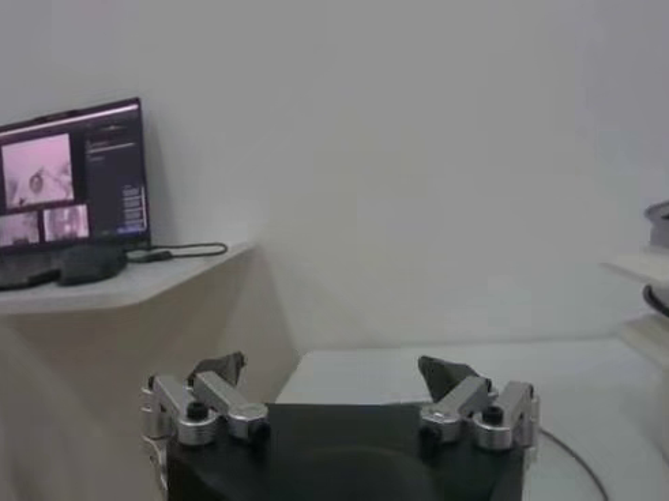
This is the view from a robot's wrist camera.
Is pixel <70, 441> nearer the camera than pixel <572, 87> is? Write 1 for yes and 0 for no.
0
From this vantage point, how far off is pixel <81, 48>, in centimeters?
Around 76 centimetres.
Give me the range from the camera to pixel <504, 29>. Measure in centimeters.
Around 64 centimetres.
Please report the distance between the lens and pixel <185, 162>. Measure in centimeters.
Around 76 centimetres.
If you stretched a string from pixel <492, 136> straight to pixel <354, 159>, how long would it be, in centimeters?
Around 21 centimetres.
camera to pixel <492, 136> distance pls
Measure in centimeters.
Around 67 centimetres.
